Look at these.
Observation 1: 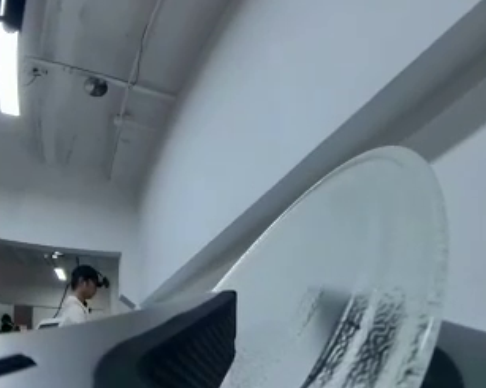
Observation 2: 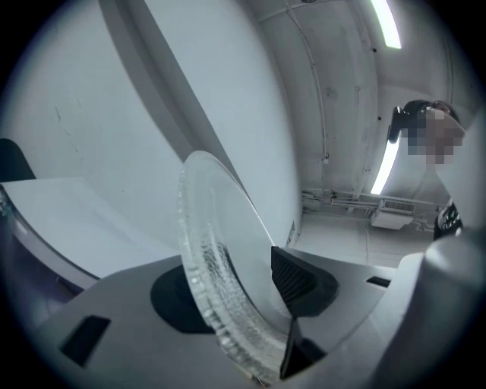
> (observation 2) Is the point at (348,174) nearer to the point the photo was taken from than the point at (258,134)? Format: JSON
{"result": false}
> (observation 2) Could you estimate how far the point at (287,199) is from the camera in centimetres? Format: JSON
{"result_cm": 158}
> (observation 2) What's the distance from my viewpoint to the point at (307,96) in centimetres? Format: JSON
{"result_cm": 123}
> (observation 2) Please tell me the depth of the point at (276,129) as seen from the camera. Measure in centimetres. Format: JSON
{"result_cm": 108}
